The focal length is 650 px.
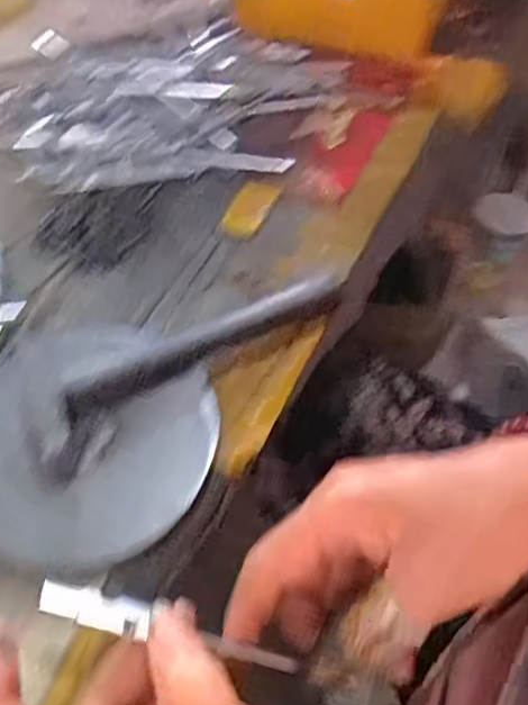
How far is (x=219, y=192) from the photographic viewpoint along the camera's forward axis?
0.425 meters

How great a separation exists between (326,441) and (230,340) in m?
0.143

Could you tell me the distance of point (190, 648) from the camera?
22.7cm

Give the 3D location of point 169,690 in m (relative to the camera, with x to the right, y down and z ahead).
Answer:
(-0.033, 0.117, 0.216)

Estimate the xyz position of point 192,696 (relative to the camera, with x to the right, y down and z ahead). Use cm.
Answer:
(-2.4, 11.7, 21.4)

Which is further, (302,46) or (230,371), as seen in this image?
(302,46)

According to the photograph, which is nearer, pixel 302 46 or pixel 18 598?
pixel 18 598

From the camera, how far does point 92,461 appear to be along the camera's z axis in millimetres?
295

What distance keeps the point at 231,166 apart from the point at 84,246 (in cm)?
11.0

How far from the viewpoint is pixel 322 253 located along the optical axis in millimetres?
391

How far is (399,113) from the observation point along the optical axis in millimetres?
470

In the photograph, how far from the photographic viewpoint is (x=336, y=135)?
1.501 ft

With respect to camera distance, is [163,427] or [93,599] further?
[163,427]

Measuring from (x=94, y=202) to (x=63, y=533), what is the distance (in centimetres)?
22.2

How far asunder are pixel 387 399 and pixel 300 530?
209 mm

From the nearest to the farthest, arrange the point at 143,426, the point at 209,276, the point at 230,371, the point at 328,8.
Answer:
the point at 143,426, the point at 230,371, the point at 209,276, the point at 328,8

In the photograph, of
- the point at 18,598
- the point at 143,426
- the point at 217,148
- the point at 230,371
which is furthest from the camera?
the point at 217,148

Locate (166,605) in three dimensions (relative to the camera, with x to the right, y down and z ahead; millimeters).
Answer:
(-37, 96, 239)

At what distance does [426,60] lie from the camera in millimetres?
517

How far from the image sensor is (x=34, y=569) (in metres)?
0.274

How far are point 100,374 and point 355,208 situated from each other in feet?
0.640

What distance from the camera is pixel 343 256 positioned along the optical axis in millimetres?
390

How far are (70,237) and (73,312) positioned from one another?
62 mm
